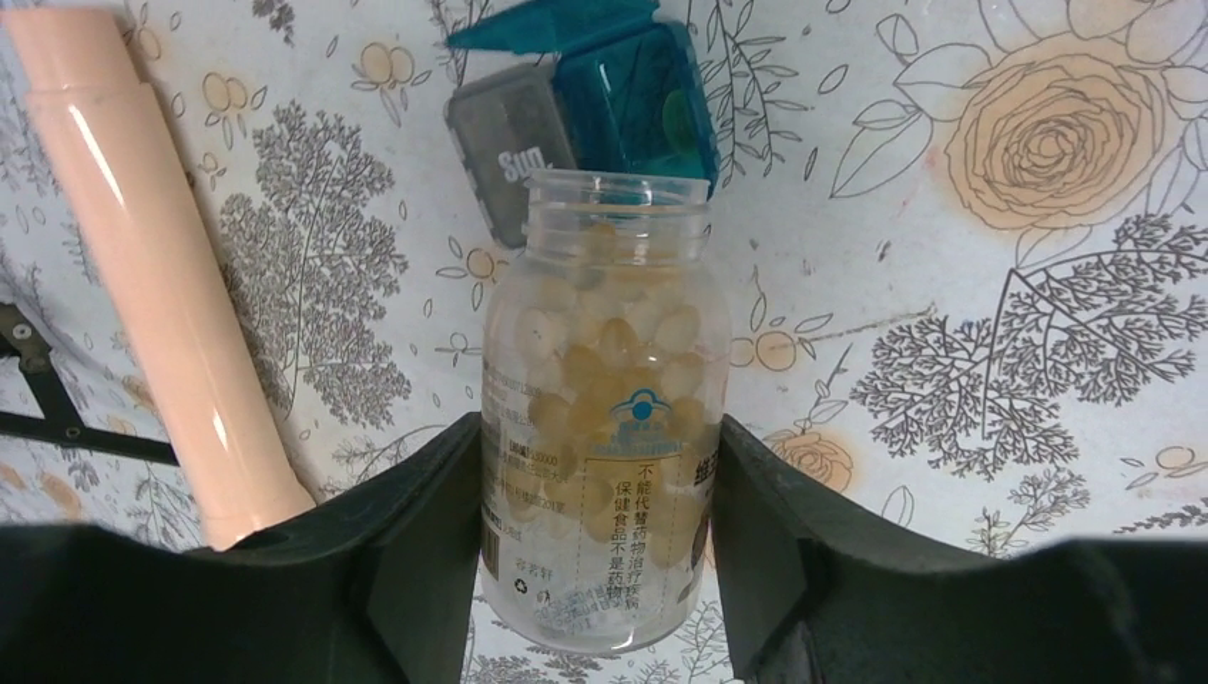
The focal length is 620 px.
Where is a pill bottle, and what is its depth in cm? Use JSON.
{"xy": [606, 349], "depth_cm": 10.3}
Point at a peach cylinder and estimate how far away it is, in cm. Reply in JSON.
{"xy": [94, 110], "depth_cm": 17.3}
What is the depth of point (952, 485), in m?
0.177
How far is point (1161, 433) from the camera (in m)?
0.152
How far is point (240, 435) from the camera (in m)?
0.227
